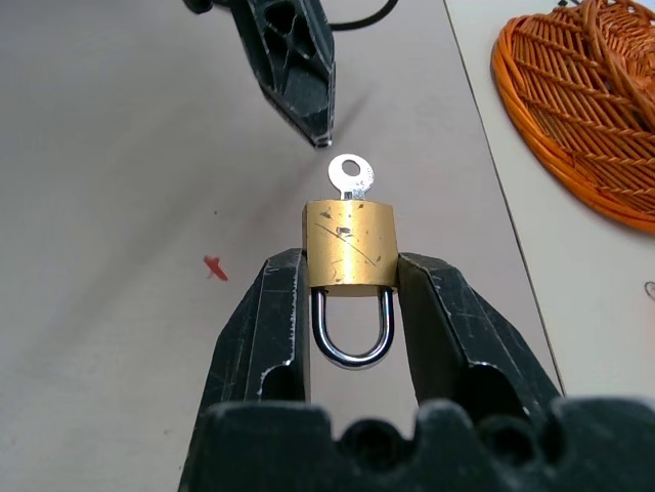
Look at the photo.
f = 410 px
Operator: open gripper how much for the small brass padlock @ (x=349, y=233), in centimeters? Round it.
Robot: It's about 2 centimeters across.
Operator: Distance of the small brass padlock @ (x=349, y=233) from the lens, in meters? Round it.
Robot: Roughly 0.10 meters.
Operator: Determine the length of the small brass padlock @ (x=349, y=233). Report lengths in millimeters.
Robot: Around 63 millimeters, longest side.
